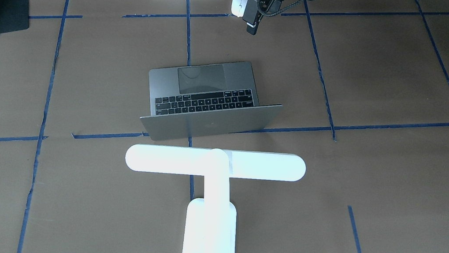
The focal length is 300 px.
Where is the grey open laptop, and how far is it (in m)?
(174, 107), 0.852 m
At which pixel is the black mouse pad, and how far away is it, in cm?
(5, 11), 97.0 cm
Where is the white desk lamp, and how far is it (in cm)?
(210, 225), 42.2 cm
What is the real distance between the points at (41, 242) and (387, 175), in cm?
88.2
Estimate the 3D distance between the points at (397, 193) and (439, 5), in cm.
70.7
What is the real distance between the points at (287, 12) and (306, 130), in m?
0.41
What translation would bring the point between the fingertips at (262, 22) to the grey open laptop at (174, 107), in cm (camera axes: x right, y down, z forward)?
-21.6, 19.5, 17.6
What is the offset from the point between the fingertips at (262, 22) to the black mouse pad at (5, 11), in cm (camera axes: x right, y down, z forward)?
-77.1, -10.7, 29.4
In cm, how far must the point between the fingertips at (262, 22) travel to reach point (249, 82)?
25.3
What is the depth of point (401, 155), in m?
0.84
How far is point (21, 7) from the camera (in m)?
0.99
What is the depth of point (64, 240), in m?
0.72
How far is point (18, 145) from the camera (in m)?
0.80
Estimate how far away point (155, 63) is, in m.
0.92
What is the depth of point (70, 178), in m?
0.78
